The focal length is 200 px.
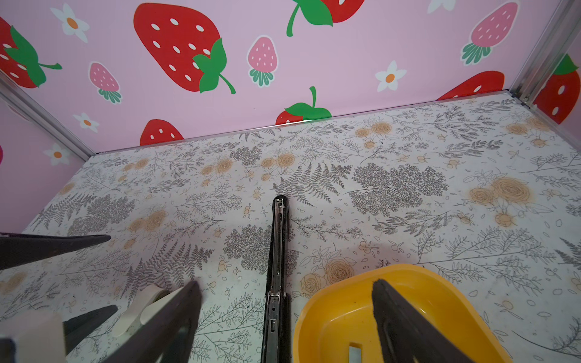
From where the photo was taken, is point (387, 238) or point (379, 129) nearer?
point (387, 238)

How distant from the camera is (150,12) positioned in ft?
1.319

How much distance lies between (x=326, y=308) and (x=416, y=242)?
0.513 ft

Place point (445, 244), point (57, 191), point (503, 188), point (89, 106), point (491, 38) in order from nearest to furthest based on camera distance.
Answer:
point (445, 244) < point (503, 188) < point (491, 38) < point (89, 106) < point (57, 191)

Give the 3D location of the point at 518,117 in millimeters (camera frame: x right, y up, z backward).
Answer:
(430, 103, -377)

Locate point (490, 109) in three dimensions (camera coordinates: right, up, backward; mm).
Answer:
(406, 125, -405)

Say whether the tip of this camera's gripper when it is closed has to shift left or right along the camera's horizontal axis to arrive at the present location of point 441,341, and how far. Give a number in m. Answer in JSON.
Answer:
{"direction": "right", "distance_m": 0.047}

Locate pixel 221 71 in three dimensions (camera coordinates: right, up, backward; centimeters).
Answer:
(-15.3, 22.8, -47.2)

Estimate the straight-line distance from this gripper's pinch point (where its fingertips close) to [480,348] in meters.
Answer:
0.201

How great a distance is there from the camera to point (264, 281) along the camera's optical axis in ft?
0.962

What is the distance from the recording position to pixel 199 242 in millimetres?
358

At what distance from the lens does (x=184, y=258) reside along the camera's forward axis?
34.5 cm

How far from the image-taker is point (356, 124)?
1.520ft

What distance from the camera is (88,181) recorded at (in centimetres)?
55.4

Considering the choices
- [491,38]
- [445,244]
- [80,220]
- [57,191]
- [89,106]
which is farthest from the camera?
[57,191]

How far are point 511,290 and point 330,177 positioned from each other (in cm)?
26.1

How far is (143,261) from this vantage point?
0.357 m

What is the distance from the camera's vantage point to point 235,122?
22.19 inches

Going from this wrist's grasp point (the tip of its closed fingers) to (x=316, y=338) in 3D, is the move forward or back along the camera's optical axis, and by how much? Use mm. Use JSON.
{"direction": "forward", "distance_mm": 135}

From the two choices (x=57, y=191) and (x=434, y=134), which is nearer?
(x=434, y=134)

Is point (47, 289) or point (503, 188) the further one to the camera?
point (47, 289)

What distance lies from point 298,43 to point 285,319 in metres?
0.456

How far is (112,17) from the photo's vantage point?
1.349 ft

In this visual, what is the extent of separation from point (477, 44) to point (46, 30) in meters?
0.891

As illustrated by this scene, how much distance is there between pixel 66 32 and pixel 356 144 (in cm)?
65.5

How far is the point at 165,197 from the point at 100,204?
181 millimetres

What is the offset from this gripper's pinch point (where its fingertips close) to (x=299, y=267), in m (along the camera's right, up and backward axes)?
(0.019, -0.073, -0.200)
